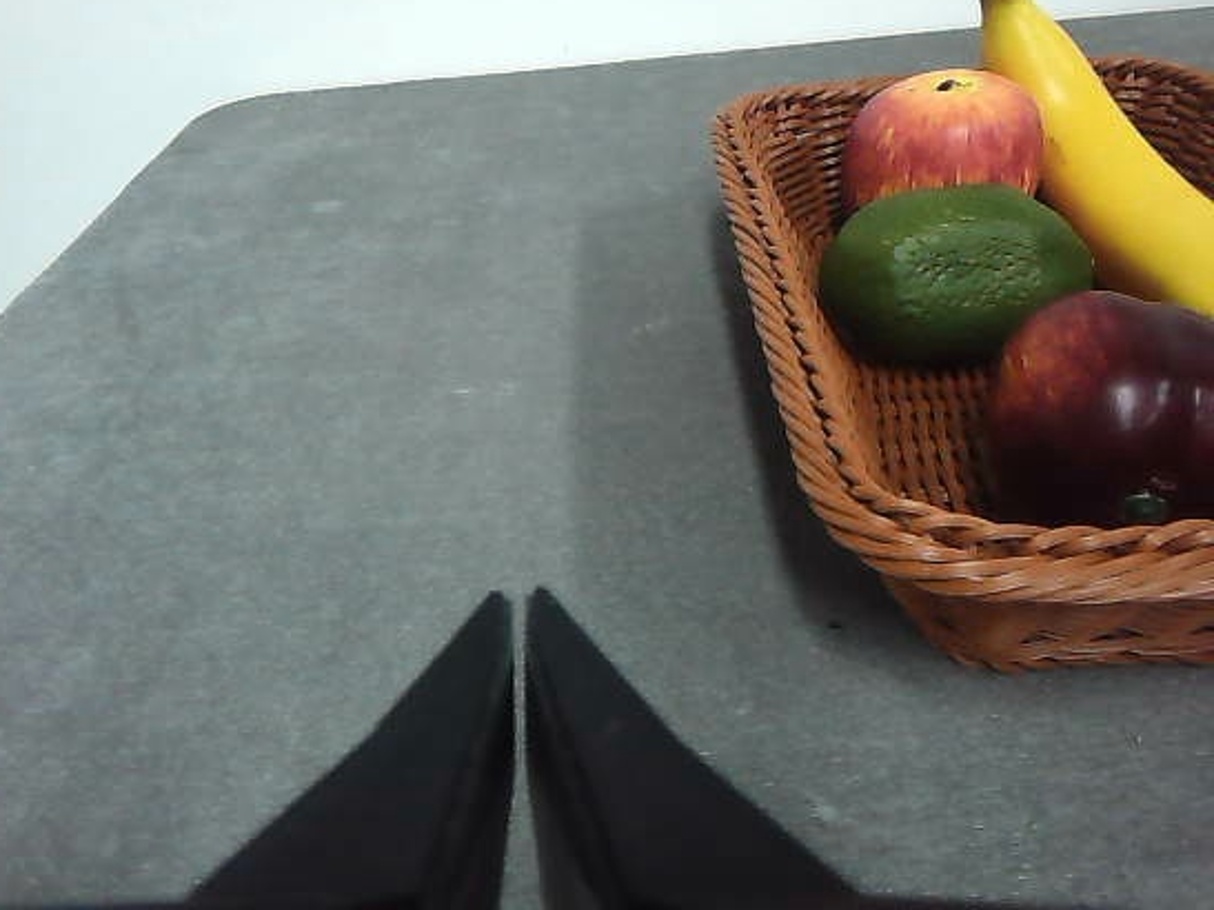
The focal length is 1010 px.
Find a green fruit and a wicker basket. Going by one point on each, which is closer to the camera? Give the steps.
Green fruit: pixel (935, 271), depth ≈ 30.8 cm
Wicker basket: pixel (1004, 593), depth ≈ 19.6 cm
Depths: 19.6 < 30.8
Answer: wicker basket
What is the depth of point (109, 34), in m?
0.700
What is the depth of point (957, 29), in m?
0.678
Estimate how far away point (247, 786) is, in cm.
24.1
